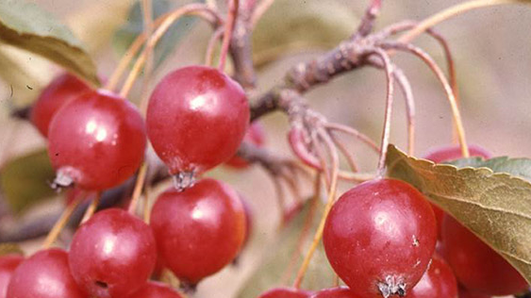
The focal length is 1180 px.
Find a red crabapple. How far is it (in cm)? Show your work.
Location: (196, 121)
Edges: (176, 184), (212, 68)
Size in pixels = sqrt((212 - 176)**2 + (184 - 68)**2) = 121 px
Actual size ~ 2.4 cm
Distance = focal length * actual size / size in pixels = 1180 * 2.4 / 121 = 23.4 cm
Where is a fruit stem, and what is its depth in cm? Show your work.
Location: (388, 109)
Edges: (382, 176), (387, 53)
Size in pixels = sqrt((387 - 382)**2 + (176 - 53)**2) = 123 px
Actual size ~ 2.5 cm
Distance = focal length * actual size / size in pixels = 1180 * 2.5 / 123 = 24.0 cm
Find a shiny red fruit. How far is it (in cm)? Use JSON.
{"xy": [380, 238], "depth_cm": 21.5}
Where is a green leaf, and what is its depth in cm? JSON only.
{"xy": [530, 240], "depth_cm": 21.4}
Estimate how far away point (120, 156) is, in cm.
24.5
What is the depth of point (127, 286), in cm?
23.6
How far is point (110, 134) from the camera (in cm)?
24.3
